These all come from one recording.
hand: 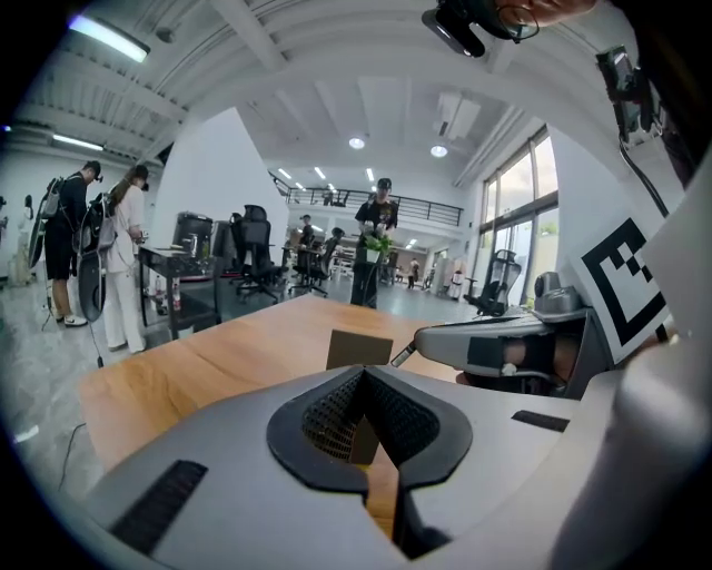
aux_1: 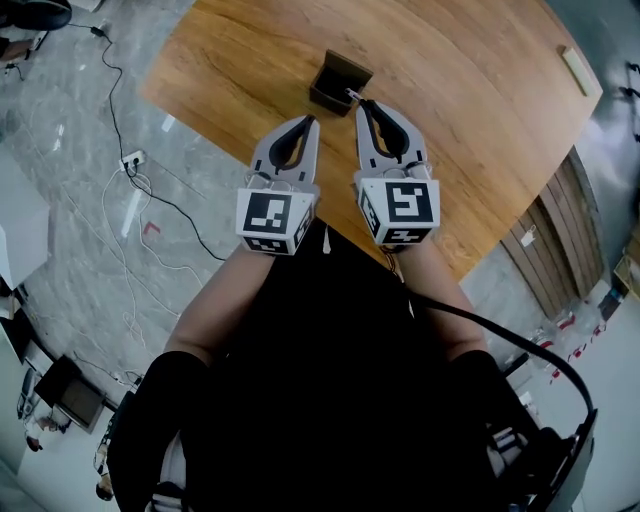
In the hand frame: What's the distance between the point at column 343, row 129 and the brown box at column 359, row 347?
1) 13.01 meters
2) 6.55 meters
2) 6.55 meters
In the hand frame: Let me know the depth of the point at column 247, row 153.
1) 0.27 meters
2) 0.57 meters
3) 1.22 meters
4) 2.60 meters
4) 2.60 meters
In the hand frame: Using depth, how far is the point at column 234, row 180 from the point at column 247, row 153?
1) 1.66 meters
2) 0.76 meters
2) 0.76 meters
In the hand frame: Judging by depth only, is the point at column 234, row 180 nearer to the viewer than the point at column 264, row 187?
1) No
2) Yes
2) Yes
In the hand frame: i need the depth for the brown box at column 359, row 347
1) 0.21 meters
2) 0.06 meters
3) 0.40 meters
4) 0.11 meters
1) 0.21 meters
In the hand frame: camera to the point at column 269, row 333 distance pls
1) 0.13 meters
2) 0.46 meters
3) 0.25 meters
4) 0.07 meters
2) 0.46 meters
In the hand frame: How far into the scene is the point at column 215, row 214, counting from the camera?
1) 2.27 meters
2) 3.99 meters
1) 2.27 meters
